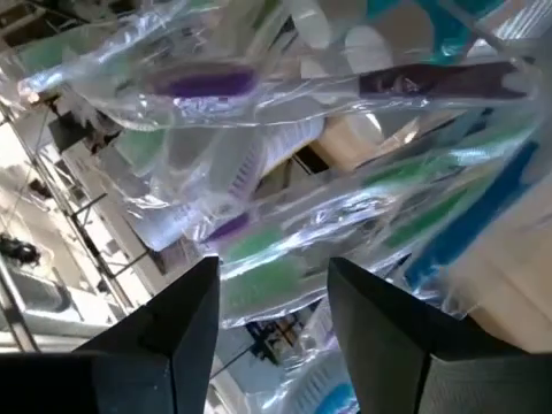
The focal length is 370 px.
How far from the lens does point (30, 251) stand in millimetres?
3507

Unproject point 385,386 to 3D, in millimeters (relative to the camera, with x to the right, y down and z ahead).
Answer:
(22, 36, 75)

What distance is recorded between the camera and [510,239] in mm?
287

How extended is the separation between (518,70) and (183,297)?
0.649 feet

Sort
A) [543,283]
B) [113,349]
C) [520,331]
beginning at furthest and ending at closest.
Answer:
[520,331] > [543,283] > [113,349]

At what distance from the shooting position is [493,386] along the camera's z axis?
48 millimetres

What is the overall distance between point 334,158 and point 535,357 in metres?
0.40

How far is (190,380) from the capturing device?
62 mm

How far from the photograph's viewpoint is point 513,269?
1.000 ft

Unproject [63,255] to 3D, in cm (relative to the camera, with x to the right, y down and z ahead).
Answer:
(-233.0, 53.6, 390.2)

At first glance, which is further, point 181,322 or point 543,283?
point 543,283

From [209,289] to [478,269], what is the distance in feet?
1.08

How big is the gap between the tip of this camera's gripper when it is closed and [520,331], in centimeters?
33.6

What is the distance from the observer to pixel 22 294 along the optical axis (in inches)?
125.31

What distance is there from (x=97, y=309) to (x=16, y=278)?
93.3cm

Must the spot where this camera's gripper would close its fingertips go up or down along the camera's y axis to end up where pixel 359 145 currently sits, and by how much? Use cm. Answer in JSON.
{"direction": "up", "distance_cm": 8.0}

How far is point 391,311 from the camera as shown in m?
0.07

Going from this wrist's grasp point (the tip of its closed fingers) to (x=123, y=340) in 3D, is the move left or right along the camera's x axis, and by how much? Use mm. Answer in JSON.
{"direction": "left", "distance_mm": 26}

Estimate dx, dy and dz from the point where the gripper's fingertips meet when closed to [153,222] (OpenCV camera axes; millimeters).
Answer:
(-109, -7, 208)

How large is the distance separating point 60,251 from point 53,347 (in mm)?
1100

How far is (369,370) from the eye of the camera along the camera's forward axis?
8.3cm

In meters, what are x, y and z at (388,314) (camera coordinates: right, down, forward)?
(0.021, 0.021, 0.073)

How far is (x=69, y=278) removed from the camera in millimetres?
3807

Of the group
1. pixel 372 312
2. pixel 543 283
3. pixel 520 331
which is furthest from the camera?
pixel 520 331

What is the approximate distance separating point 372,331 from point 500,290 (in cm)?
31.1

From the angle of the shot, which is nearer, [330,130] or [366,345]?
[366,345]
